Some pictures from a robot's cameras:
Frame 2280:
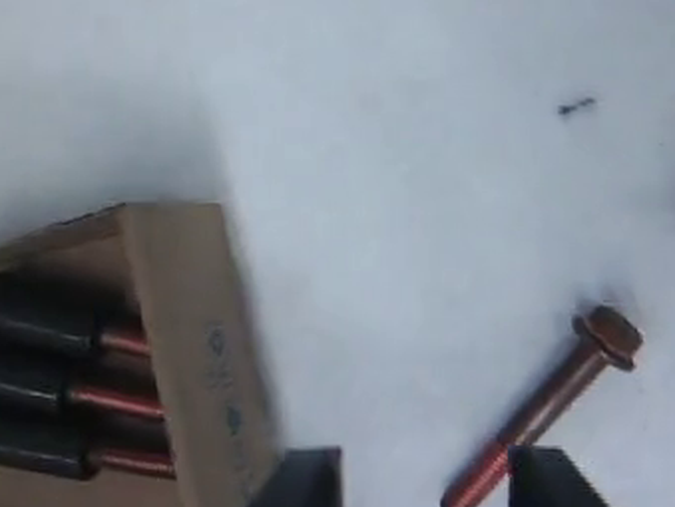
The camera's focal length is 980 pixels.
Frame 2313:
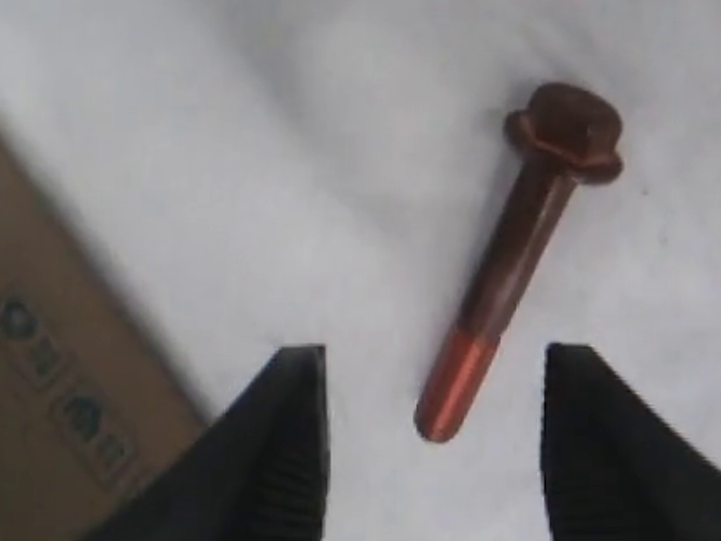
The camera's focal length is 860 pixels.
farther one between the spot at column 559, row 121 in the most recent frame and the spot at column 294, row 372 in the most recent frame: The spot at column 559, row 121 in the most recent frame
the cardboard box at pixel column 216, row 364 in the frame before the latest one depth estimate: 27 cm
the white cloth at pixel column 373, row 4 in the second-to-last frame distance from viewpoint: 30 cm
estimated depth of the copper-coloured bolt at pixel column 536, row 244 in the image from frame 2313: 15 cm
